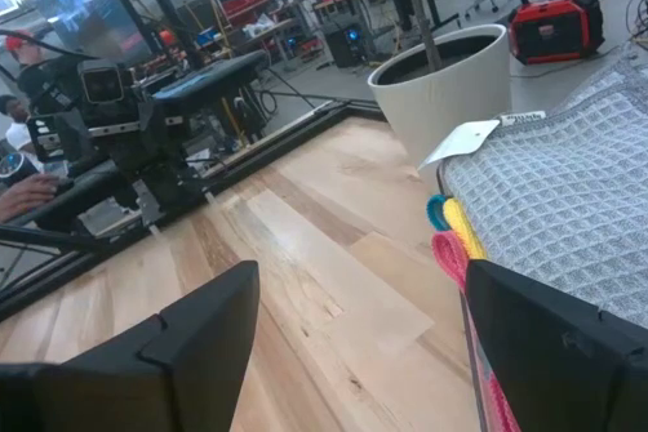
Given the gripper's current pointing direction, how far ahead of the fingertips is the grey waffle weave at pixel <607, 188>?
0.080 meters
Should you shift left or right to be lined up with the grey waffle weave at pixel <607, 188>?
Right
